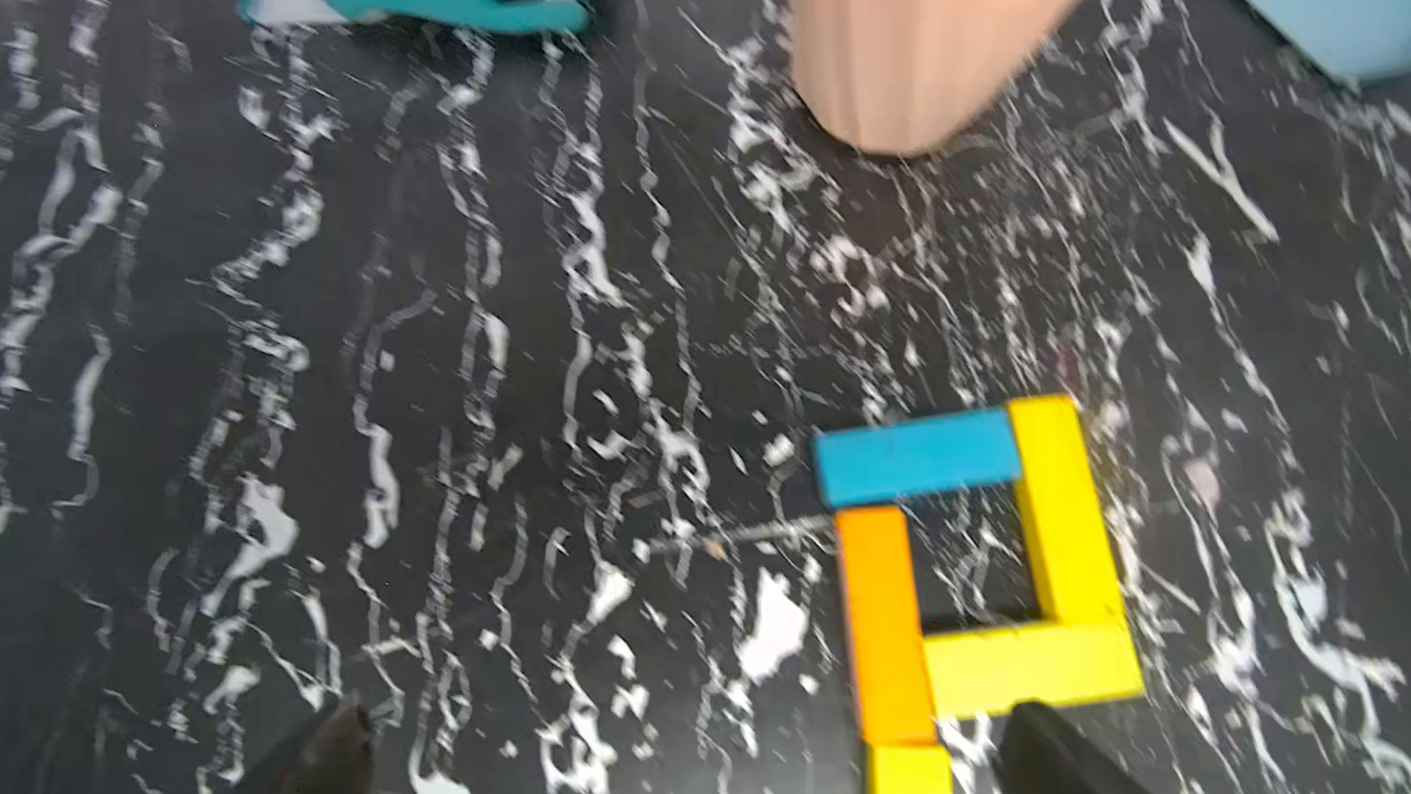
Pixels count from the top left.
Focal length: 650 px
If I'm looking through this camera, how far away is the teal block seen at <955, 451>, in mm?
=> Looks like 298 mm.
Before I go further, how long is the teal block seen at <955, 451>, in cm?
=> I make the teal block seen at <955, 451> about 9.3 cm.
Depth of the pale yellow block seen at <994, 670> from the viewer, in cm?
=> About 27.1 cm.
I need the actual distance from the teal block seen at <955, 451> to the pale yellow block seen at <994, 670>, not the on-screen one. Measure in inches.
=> It's about 3.4 in.
